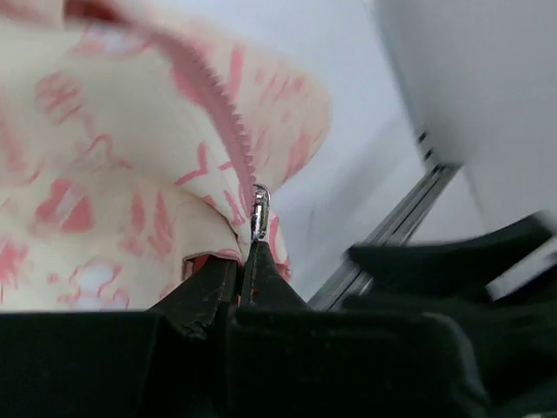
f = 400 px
In this photo, of the point at (527,218) and the point at (460,34), the one closer to the camera is the point at (527,218).
The estimated depth of the point at (244,28) from the camera is 14.9 inches.
Measured in 3D, the distance from the point at (244,28) to the point at (515,273) is 12.1 inches.
The range from the camera to the point at (338,68) is 18.3 inches.
In this image, the point at (427,186) is behind the point at (515,273) by roughly 13.6 inches.
The point at (80,244) has a depth from the camera of 9.8 inches.
